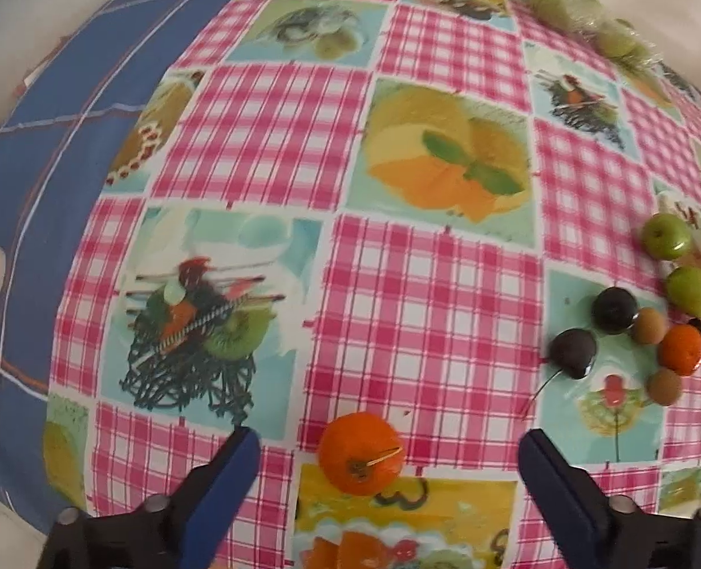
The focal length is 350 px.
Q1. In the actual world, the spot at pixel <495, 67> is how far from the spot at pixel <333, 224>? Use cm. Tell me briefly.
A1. Between the spot at pixel <495, 67> and the spot at pixel <333, 224>, the distance is 19 cm.

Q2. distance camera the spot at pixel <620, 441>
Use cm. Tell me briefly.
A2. The camera sees the spot at pixel <620, 441> at a depth of 15 cm.

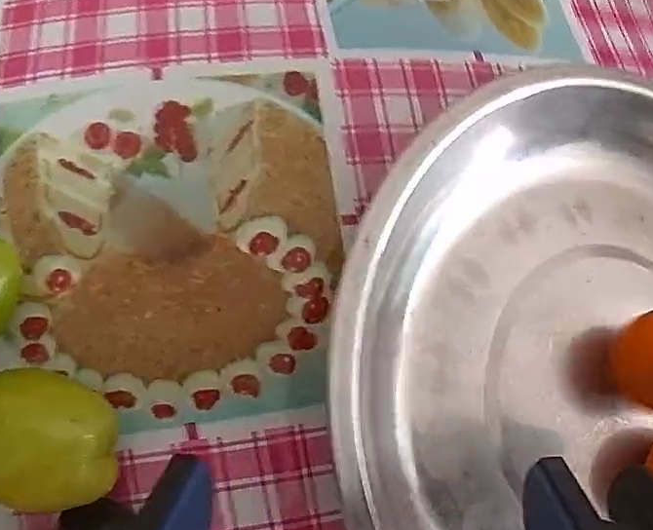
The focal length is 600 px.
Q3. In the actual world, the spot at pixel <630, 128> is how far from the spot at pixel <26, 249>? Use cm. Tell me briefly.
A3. Between the spot at pixel <630, 128> and the spot at pixel <26, 249>, the distance is 22 cm.

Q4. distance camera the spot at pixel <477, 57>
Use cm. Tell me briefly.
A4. The camera sees the spot at pixel <477, 57> at a depth of 23 cm.

